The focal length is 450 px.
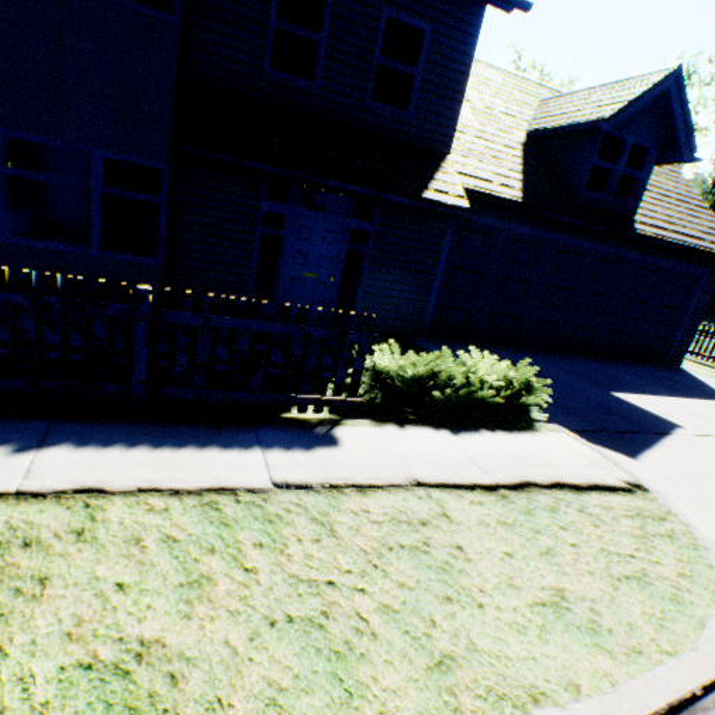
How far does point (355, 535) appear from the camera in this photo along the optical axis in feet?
10.6

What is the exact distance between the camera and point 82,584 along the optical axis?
7.61 feet

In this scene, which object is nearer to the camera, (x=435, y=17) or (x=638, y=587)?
(x=638, y=587)

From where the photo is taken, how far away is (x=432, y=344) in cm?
1061

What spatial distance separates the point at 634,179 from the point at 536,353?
528cm

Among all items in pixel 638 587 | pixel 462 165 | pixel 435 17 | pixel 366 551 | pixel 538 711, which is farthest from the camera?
pixel 462 165

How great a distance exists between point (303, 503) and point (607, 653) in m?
2.15

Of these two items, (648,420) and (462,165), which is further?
(462,165)

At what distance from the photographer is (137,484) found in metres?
3.23

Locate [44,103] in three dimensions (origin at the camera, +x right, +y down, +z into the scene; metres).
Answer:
(-4.48, -3.61, 6.31)

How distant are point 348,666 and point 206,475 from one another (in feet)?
6.13

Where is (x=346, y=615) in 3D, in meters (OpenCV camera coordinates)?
(-0.07, 1.48, 2.53)

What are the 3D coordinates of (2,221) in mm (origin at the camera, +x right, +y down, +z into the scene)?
(-10159, -3852, 12462)

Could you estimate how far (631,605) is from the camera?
10.4 ft

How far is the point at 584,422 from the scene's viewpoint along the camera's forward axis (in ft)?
23.8

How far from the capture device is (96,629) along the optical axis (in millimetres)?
2101

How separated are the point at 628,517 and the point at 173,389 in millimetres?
4614

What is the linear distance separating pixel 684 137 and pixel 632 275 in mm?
3411

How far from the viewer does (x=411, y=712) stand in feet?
6.82

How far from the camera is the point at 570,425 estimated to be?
6.97 m

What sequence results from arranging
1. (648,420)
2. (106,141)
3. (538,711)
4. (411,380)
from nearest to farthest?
(538,711)
(411,380)
(106,141)
(648,420)

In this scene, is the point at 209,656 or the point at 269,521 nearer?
the point at 209,656

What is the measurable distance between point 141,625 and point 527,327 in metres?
11.8
